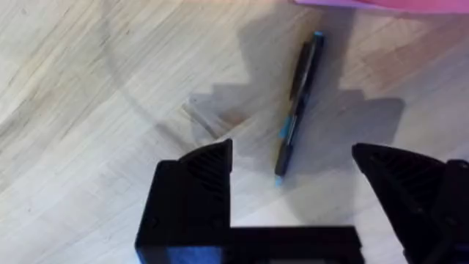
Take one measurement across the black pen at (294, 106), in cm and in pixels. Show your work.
Real size ≈ 13.0 cm
Edges: (275, 172), (317, 31)
Apparent size = √((317 - 275)² + (172 - 31)²) = 147 px
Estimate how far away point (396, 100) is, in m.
0.231
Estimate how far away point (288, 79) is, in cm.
22.9
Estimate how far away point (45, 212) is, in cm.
30.6
